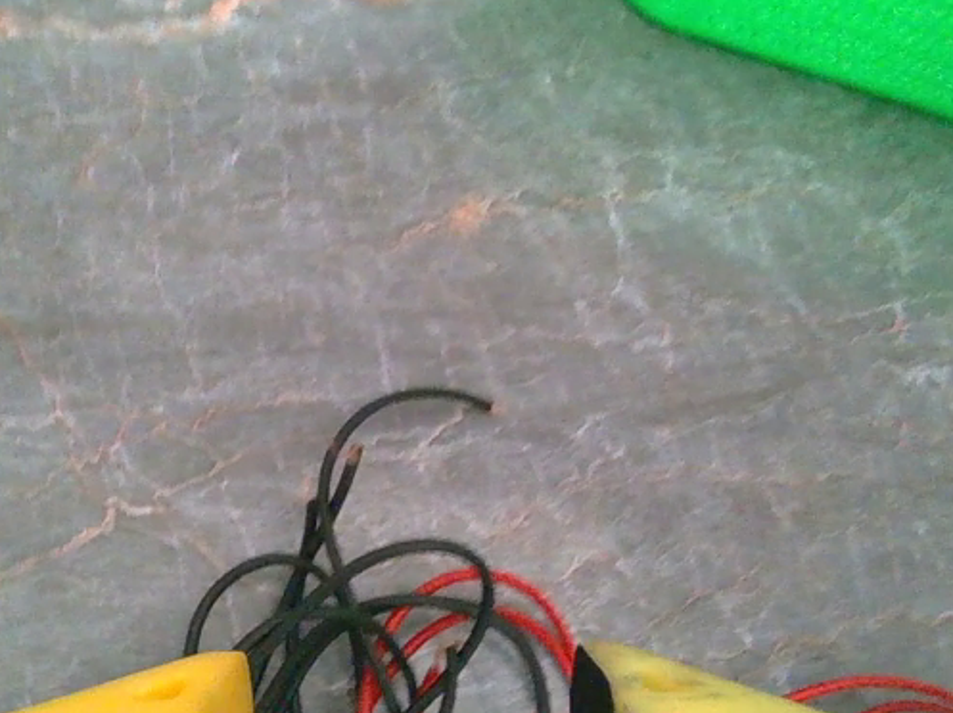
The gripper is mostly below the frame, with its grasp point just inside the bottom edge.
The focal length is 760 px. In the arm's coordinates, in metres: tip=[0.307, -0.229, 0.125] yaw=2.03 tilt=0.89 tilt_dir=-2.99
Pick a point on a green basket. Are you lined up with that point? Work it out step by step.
Green basket: pixel (904, 22)
Where the gripper would land if lowered straight down: (268, 697)
Gap right in the picture ≈ 0.234 m
Gap up in the picture ≈ 0.251 m
Picture right, in the arm's axes = (cos(yaw), sin(yaw)) = (cos(2.03), sin(2.03)) = (-0.443, 0.896)
Picture up, in the arm's axes = (-sin(yaw), cos(yaw)) = (-0.896, -0.443)
Move = gap right × picture right + gap up × picture up = 0.234 × (-0.443, 0.896) + 0.251 × (-0.896, -0.443) = (-0.329, 0.098) m
Goal = tip + move = (0.307, -0.229) + (-0.329, 0.098) = (-0.022, -0.131) m
Length of the move = √((-0.329)² + 0.098²) = 0.343 m
Lined up (within 0.02 m)? 0.343 ≥ 0.02, so no
